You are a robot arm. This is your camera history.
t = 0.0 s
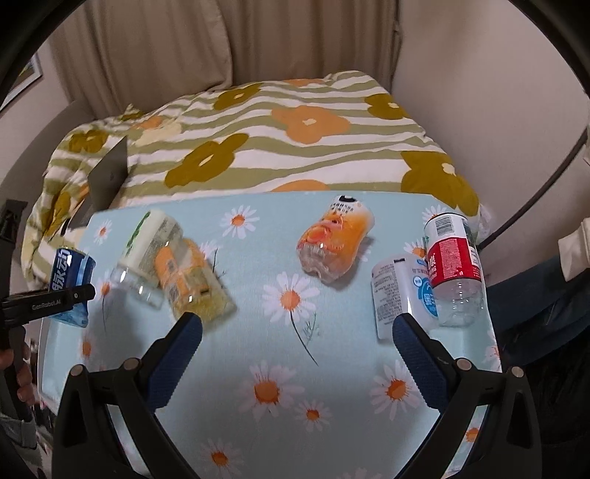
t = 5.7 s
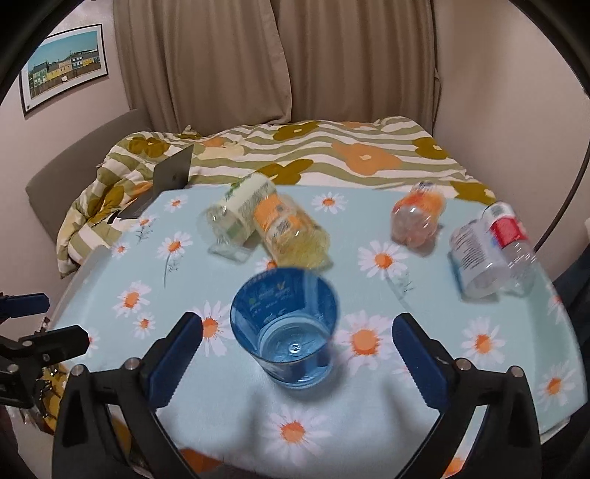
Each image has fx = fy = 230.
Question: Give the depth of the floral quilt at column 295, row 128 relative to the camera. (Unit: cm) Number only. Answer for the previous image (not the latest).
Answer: 72.2

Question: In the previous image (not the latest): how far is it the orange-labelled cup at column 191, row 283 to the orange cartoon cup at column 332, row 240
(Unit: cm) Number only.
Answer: 14.0

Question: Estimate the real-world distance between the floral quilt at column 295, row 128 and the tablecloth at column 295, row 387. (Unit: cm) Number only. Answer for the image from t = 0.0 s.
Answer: 77.3

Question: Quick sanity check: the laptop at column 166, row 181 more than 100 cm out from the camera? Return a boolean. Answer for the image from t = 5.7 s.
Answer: false

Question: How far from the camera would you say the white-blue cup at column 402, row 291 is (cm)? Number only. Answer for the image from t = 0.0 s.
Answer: 18.5

